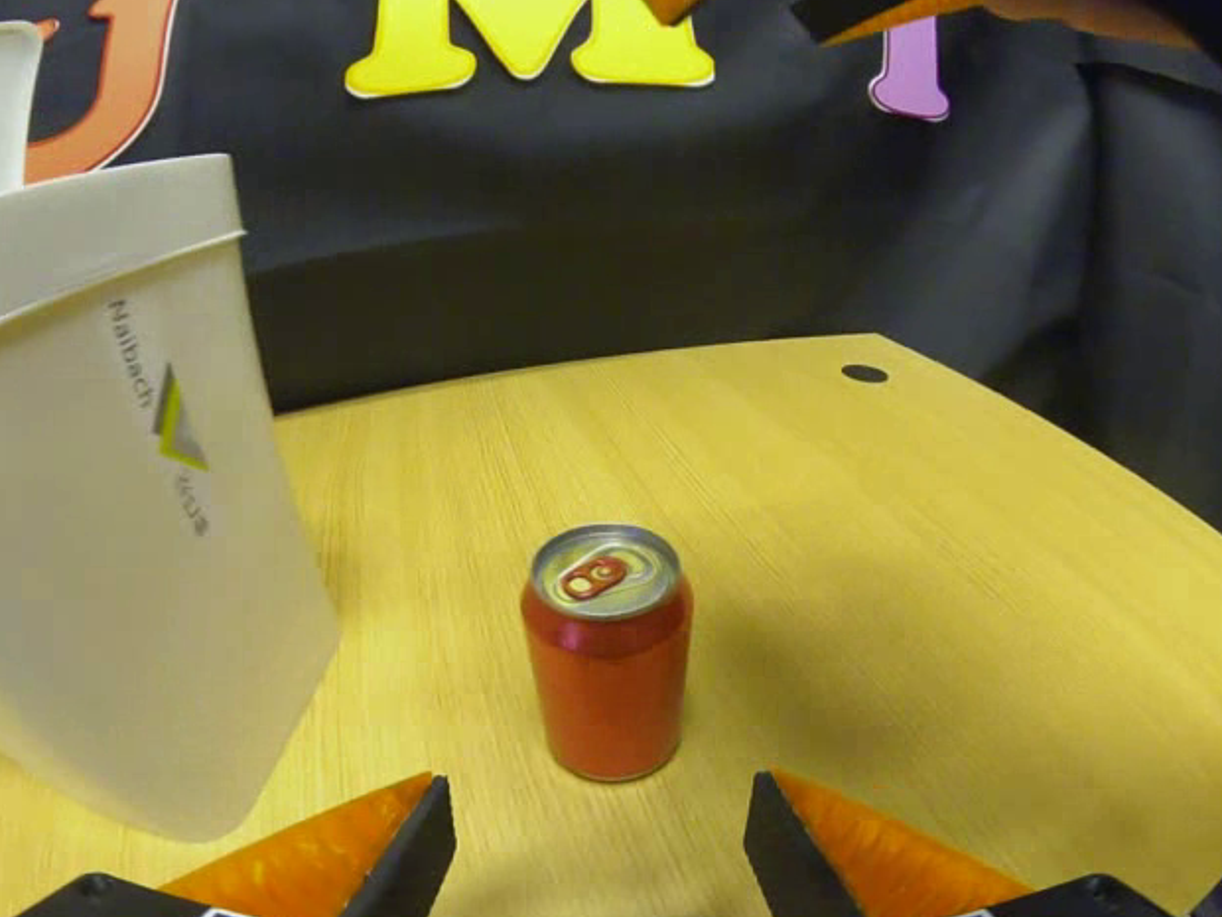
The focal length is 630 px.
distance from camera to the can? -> I'd say 19.8 cm.
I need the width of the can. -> It's about 5.3 cm across.
